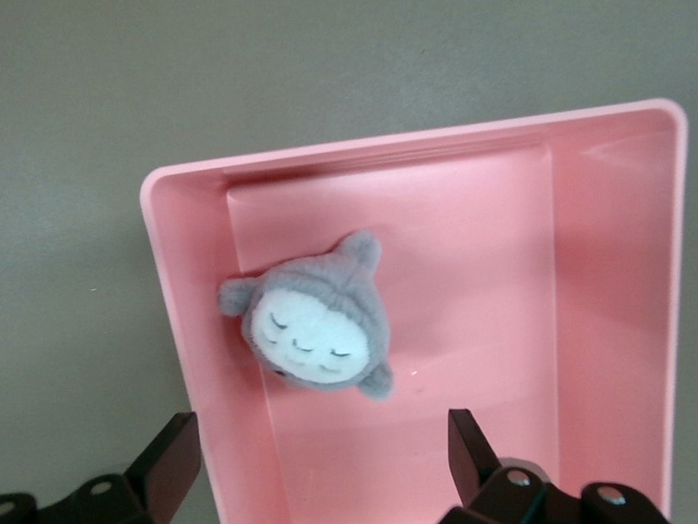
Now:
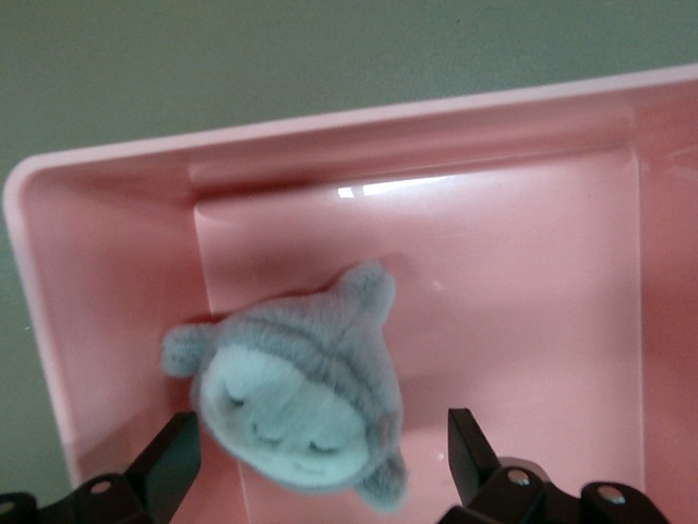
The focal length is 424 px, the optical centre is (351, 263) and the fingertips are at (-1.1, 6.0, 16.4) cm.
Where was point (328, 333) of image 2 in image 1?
[339, 279]
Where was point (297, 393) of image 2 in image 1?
[322, 318]
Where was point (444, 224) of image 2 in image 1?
[414, 202]
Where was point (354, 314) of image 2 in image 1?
[355, 267]
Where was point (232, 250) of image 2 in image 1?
[257, 224]
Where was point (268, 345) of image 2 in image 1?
[301, 287]
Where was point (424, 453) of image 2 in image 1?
[403, 368]
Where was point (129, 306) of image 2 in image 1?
[200, 265]
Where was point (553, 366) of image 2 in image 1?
[494, 299]
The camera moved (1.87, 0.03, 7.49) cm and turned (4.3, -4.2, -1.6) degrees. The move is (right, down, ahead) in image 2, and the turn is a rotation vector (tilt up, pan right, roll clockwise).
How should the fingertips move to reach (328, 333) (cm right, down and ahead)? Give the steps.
In image 1: (339, 279)
Lens distortion: small
Corrected for the turn = (339, 279) rotated by (-4.3, 4.2, 1.6) degrees = (369, 311)
Shift in x = 369 − 328 = 41 px
Pixels from centre = 369 − 351 = 18 px
Depth = (focal length × move right − pixels from centre × move ahead) / shift = (424 × 1.87 − 18 × 7.49) / 41 = (792.88 − 134.82) / 41 = 658.06 / 41 = 16.1 cm
Right of the camera = (x − centre x) × depth / focal length = (328 − 351) × 16.1 / 424 = -0.9 cm
Down from the camera = (y − centre y) × depth / focal length = (333 − 263) × 16.1 / 424 = 2.7 cm
Offset = (right, down, depth) − fingertips = (-0.9, 2.7, 16.1) − (-1.1, 6.0, 16.4) = (0.2, -3.3, -0.3) cm
Would closing now pinch that exact spot? no
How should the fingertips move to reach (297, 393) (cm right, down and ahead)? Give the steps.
In image 1: (322, 318)
Lens distortion: small
Corrected for the turn = (322, 318) rotated by (-4.3, 4.2, 1.6) degrees = (351, 350)
Shift in x = 351 − 297 = 54 px
Pixels from centre = 351 − 351 = 0 px
Depth = (focal length × move right − pixels from centre × move ahead) / shift = (424 × 1.87 − 0 × 7.49) / 54 = (792.88 − 0) / 54 = 792.88 / 54 = 14.7 cm
Right of the camera = (x − centre x) × depth / focal length = (297 − 351) × 14.7 / 424 = -1.9 cm
Down from the camera = (y − centre y) × depth / focal length = (393 − 263) × 14.7 / 424 = 4.5 cm
Offset = (right, down, depth) − fingertips = (-1.9, 4.5, 14.7) − (-1.1, 6.0, 16.4) = (-0.8, -1.5, -1.7) cm
Would closing now pinch that exact spot? maybe
